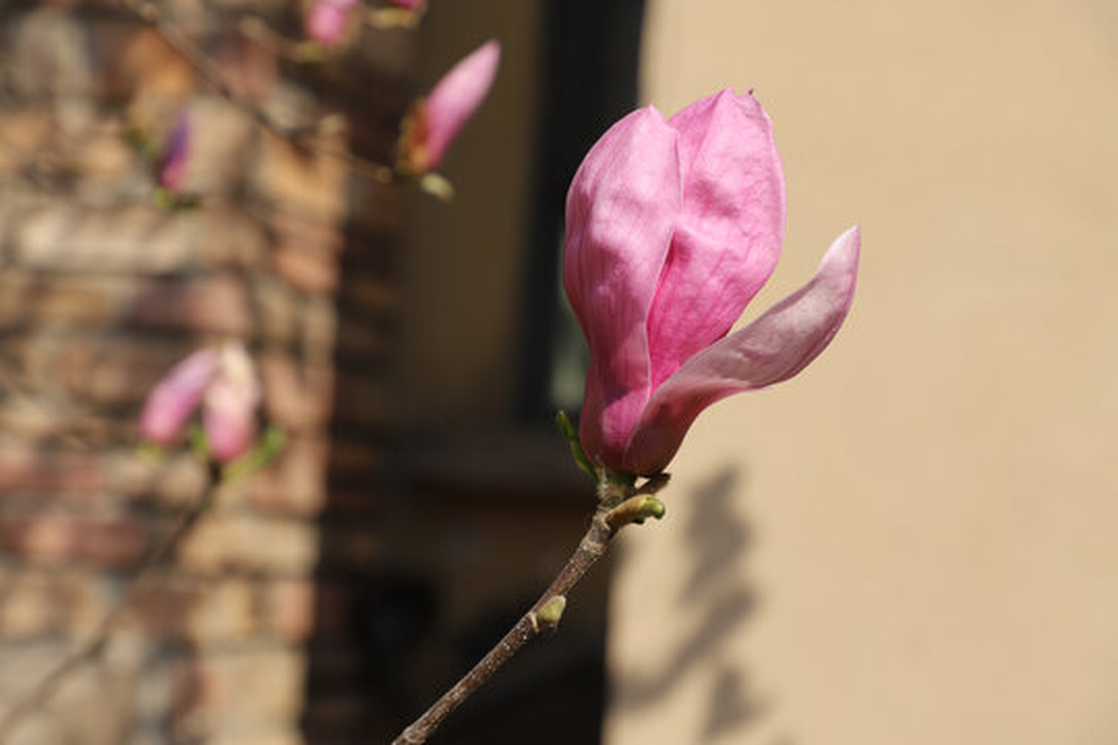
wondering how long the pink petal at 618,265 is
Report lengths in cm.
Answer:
About 8.0 cm.
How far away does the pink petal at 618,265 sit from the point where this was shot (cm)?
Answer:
About 42.0 cm.
